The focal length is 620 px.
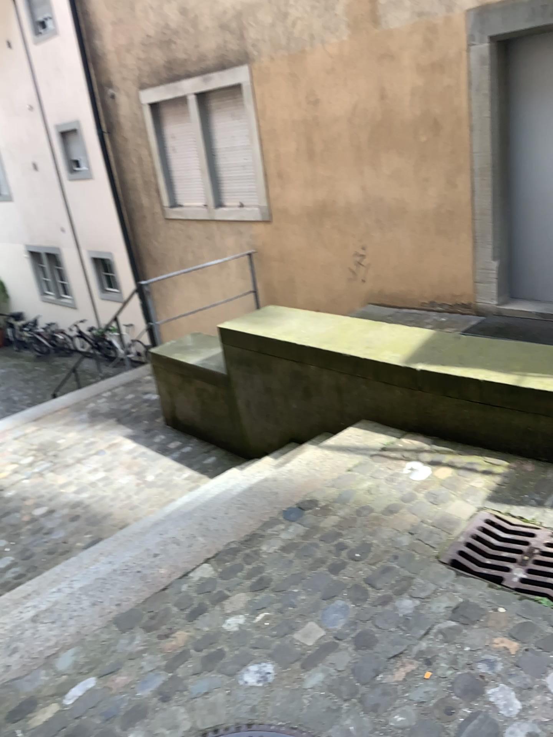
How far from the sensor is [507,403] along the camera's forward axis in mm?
2672

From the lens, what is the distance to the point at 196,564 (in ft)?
7.85

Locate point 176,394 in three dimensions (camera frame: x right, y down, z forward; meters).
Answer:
(-0.78, 0.27, 4.82)

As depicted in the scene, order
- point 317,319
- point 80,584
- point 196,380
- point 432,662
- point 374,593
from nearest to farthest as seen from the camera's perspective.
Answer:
point 432,662 < point 374,593 < point 80,584 < point 317,319 < point 196,380

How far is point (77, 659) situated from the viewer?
2023 millimetres

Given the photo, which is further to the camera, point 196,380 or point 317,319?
point 196,380

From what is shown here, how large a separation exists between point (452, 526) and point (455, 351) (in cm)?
98

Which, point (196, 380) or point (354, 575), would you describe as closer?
point (354, 575)

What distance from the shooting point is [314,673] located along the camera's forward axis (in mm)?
1818

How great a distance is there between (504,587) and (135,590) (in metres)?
1.32

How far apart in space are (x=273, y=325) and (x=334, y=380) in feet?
2.19

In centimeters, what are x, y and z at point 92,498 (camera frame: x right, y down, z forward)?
(-124, 94, 418)

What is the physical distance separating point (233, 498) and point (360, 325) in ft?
4.56

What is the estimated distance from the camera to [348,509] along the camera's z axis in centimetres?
259

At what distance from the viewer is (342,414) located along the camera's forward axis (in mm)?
3469

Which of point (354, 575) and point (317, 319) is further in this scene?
point (317, 319)

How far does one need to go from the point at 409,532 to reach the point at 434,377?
821 mm

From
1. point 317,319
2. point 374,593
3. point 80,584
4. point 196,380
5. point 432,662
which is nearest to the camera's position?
point 432,662

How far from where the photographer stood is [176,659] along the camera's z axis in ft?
6.41

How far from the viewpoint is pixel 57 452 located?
4949 millimetres

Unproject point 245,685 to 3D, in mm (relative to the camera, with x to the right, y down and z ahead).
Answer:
(-89, 958, 1816)

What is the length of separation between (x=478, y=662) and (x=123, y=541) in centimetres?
179

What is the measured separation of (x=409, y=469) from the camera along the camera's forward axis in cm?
280
